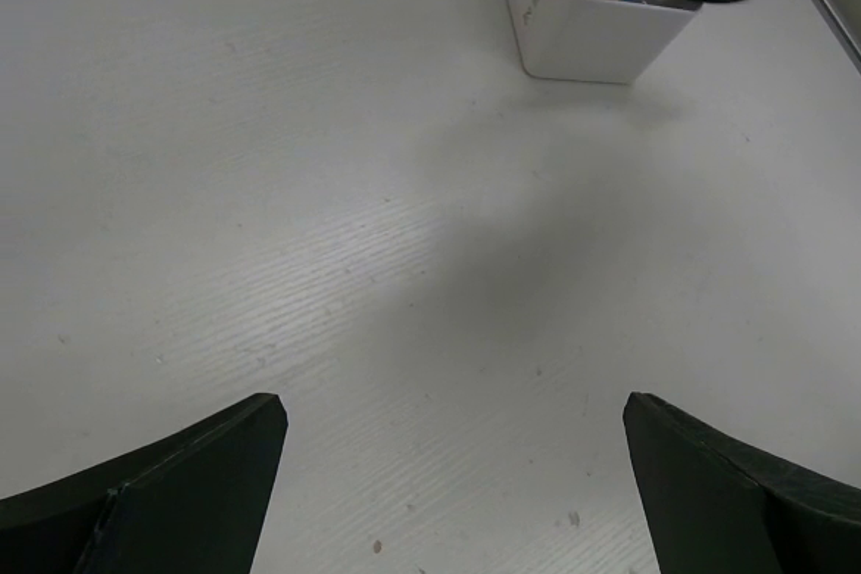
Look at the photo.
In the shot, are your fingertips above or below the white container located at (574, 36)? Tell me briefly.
The fingertips appear below the white container located at (574, 36) in the shot.
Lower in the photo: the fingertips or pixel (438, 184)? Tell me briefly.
In the photo, the fingertips appear lower than pixel (438, 184).
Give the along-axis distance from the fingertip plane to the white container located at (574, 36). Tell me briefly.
About 28.6 cm.
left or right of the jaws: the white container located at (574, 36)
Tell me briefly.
Right!
